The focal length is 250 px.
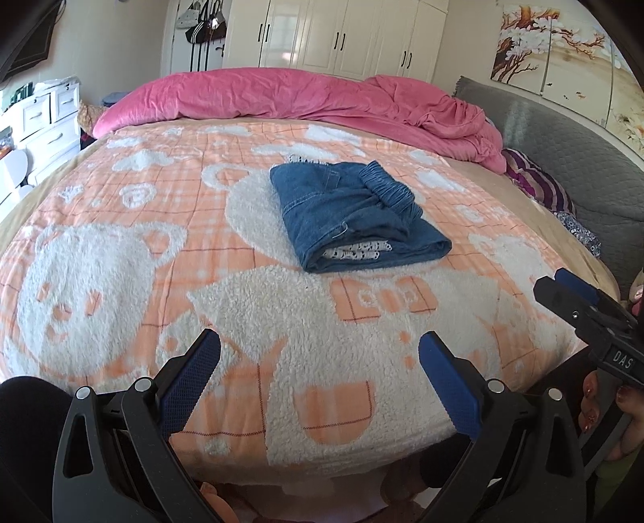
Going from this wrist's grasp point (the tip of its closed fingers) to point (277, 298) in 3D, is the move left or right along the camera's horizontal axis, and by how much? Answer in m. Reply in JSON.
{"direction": "left", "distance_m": 0.034}

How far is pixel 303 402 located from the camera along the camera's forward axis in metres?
0.148

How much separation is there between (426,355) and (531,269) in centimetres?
35.8

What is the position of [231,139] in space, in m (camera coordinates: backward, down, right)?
(-0.473, -0.279, -0.195)

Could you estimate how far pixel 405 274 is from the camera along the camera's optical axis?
242 mm

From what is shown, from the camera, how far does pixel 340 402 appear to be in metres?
0.152

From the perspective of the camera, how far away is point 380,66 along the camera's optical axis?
79.11 inches

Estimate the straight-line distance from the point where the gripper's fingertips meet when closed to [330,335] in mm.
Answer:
54

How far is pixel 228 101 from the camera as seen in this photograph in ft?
2.127

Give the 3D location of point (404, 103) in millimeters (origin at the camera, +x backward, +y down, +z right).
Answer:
(-787, -641, 338)

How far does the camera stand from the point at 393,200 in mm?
240

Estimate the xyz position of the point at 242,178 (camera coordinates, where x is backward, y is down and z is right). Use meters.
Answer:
(-0.342, -0.130, -0.115)

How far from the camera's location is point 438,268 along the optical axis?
0.857 feet

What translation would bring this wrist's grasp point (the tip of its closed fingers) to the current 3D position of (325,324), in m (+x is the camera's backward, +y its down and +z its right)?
(-0.056, 0.011, 0.005)

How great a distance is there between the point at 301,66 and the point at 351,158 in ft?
7.860

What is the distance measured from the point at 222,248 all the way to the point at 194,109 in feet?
2.351

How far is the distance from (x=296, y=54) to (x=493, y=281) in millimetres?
2767

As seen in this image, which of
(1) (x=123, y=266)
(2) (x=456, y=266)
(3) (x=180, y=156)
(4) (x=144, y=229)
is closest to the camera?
(1) (x=123, y=266)

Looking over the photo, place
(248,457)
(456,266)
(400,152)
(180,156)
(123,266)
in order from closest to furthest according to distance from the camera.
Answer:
(248,457) < (123,266) < (456,266) < (180,156) < (400,152)

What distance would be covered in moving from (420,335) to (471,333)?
62mm

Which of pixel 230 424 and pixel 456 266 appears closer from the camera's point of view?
pixel 230 424

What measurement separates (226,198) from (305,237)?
153 mm

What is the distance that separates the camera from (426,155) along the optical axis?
2.131 feet

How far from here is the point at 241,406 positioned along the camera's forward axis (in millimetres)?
138

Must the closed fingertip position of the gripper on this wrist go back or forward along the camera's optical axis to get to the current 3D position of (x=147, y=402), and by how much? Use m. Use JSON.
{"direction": "back", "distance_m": 0.075}

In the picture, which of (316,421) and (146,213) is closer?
(316,421)

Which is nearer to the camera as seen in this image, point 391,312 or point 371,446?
point 371,446
